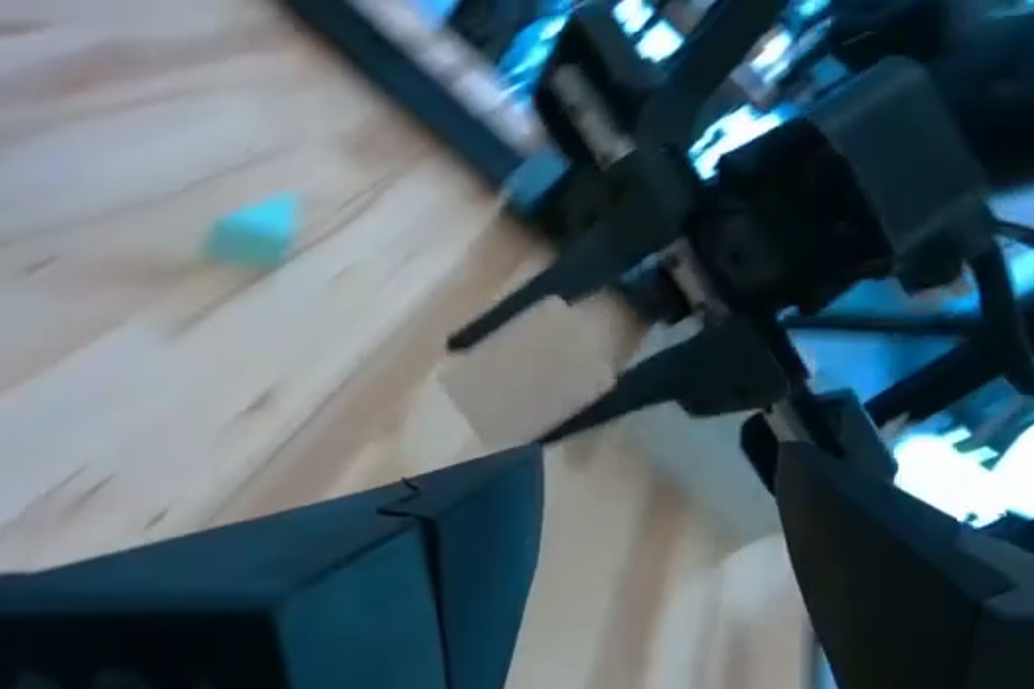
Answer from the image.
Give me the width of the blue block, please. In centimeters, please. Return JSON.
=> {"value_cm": 4.9}
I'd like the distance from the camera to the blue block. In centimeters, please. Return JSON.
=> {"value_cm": 39.9}
